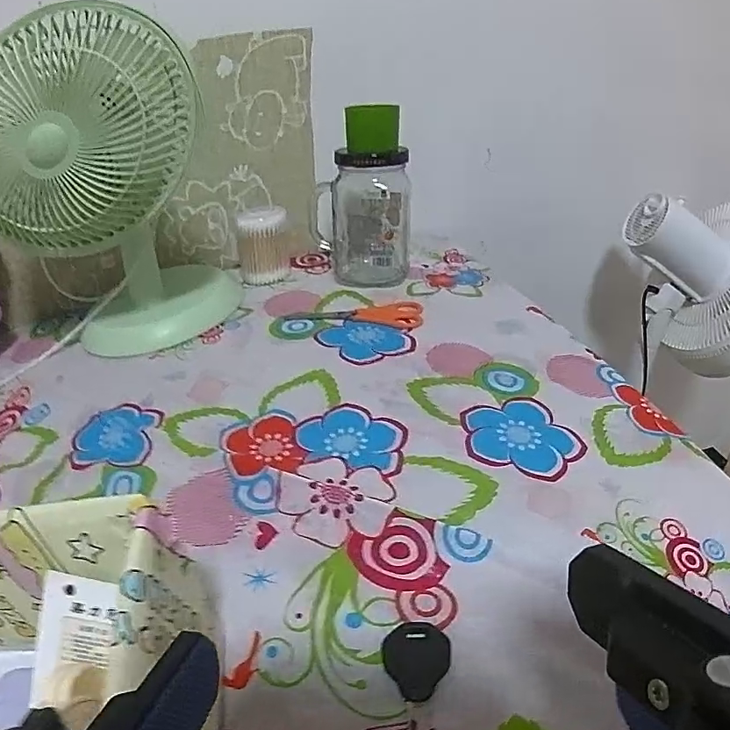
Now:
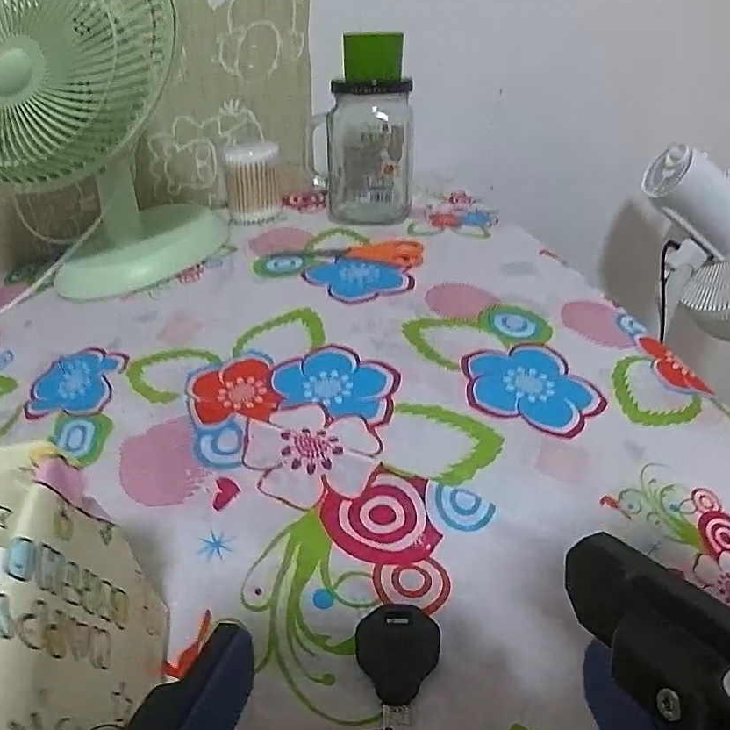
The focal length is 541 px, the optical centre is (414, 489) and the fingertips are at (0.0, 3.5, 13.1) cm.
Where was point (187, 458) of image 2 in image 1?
[228, 505]
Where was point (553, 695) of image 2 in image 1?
[546, 691]
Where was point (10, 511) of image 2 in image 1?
[104, 549]
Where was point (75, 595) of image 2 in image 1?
[169, 614]
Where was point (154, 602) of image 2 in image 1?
[216, 624]
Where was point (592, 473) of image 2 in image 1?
[574, 510]
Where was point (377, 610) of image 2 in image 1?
[399, 628]
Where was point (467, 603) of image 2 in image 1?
[472, 620]
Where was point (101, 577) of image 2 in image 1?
[183, 602]
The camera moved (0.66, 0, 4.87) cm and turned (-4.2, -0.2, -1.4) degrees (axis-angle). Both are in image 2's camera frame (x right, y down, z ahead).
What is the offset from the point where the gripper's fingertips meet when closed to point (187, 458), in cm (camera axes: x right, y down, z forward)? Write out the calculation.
Match in image 1: (228, 505)
Lens distortion: too large to triangulate
Depth: about 25.3 cm
Right of the camera: about -11.3 cm
Down from the camera: about -1.6 cm
From the fingertips = (right, down, depth) - fingertips = (-11.3, -1.6, 25.3) - (0.0, 3.5, 13.1) = (-11.3, -5.1, 12.2) cm
Would closing now pinch that exact spot? no
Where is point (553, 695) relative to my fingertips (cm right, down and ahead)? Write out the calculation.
Match in image 1: (546, 691)
Lens distortion: noticeable, but triangulation still works here
Without the rotation = (546, 691) rotated by (4.2, 0.2, 1.4) degrees = (540, 650)
Disparity in y = 650 - 695 = -45 px
Pixels from centre = 650 - 489 = 161 px
Depth = (focal length * move down - pixels from centre * move ahead) / disparity = (541 * 0 - 161 * 4.87) / (-45) = (0 - 784.07) / (-45) = -784.07 / (-45) = 17.4 cm
Right of the camera: about 4.8 cm
Down from the camera: about 7.1 cm
From the fingertips = (right, down, depth) - fingertips = (4.8, 7.1, 17.4) - (0.0, 3.5, 13.1) = (4.8, 3.6, 4.3) cm
Would closing now pinch that exact spot? no
